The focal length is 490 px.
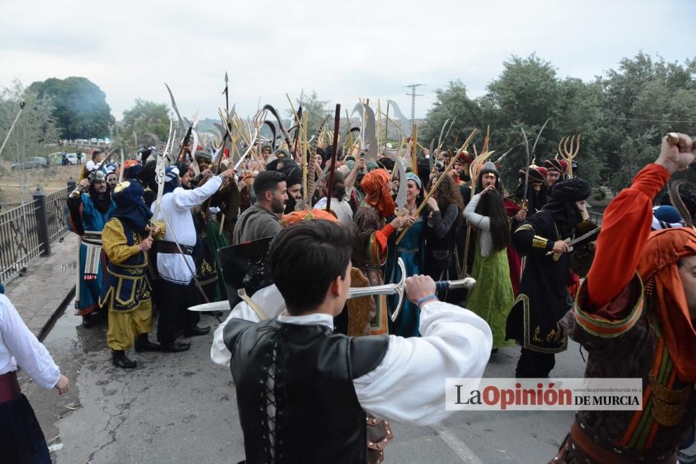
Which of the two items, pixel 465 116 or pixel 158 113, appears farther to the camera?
pixel 158 113

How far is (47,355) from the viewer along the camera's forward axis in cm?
243

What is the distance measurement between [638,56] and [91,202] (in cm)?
2336

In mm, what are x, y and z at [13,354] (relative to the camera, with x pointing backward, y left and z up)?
(-2287, 1575, -577)

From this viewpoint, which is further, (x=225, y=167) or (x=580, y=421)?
(x=225, y=167)

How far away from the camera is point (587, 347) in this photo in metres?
1.80

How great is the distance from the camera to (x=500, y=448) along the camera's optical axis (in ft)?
10.6

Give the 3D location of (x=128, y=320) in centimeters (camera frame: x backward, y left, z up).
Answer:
(-436, 197, -79)

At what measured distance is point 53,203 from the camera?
9398 millimetres

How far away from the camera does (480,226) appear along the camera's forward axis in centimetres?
441

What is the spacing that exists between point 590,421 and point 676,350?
1.38 feet

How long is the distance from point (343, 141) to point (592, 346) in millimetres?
9317

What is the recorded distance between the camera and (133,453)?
3205 mm

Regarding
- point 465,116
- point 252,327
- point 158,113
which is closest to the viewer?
point 252,327

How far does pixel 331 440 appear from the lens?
4.37 feet

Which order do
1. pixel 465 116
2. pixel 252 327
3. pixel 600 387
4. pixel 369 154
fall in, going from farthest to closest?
1. pixel 465 116
2. pixel 369 154
3. pixel 600 387
4. pixel 252 327

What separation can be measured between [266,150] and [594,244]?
276 inches

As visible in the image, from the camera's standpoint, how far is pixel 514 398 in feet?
13.0

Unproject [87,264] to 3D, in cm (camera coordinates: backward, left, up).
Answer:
(-525, 282, -35)

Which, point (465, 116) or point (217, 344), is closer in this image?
point (217, 344)

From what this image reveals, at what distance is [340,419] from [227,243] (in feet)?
16.1

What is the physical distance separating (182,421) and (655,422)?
3.04m

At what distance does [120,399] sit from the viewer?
12.9 ft
